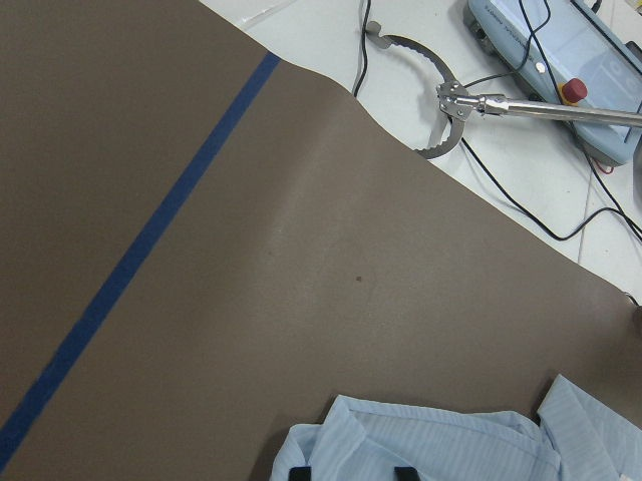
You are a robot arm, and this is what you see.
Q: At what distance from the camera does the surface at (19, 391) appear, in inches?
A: 8.1in.
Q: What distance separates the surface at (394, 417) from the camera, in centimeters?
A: 27.5cm.
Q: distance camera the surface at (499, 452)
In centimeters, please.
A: 29.6cm.
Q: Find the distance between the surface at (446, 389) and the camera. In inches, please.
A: 11.7in.
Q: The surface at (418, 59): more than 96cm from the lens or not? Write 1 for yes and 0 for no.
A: 0
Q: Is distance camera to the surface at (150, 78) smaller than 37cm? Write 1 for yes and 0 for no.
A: 1
